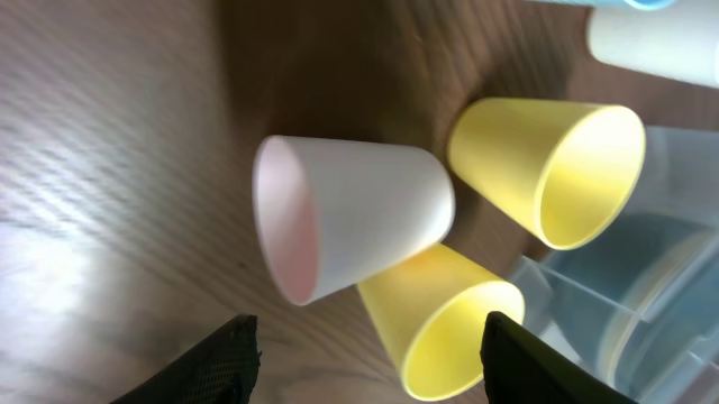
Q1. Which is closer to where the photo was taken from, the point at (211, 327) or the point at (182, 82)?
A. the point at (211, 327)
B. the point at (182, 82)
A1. B.

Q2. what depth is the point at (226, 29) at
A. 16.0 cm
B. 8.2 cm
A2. A.

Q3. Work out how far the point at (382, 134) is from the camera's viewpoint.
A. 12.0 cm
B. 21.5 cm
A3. B.

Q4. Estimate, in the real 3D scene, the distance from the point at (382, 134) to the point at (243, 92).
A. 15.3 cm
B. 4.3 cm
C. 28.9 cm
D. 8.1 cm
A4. D.

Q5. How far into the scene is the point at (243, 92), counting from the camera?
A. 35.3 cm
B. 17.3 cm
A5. B.

